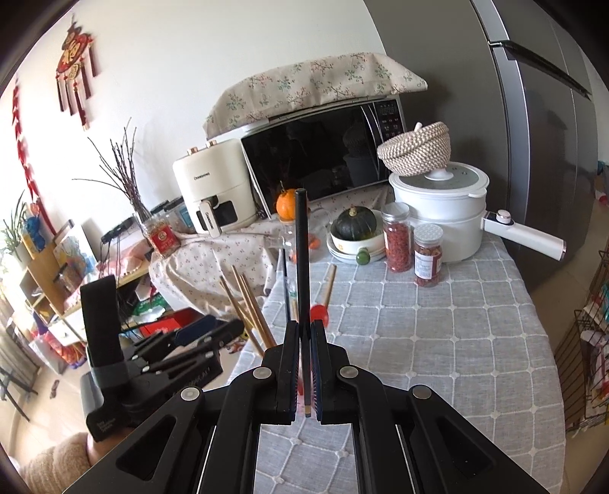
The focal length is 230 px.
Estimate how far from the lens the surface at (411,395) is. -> 60 millimetres
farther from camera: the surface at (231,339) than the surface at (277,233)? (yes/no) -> No
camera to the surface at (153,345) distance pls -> 190 millimetres
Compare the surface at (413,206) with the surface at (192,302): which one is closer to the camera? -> The surface at (413,206)
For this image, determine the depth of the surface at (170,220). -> 738 millimetres
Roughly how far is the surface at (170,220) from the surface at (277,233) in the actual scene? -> 410 millimetres
